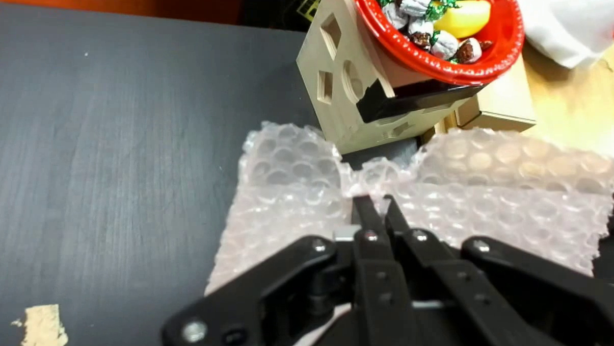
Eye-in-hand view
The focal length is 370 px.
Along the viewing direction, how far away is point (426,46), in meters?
approximately 0.322 meters

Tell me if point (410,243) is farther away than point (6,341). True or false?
false

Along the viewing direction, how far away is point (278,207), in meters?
approximately 0.179 meters

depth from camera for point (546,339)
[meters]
approximately 0.074 meters

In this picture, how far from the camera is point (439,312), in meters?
approximately 0.094 meters

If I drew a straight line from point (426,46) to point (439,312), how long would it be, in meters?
approximately 0.278 meters

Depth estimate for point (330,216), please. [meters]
approximately 0.177 meters

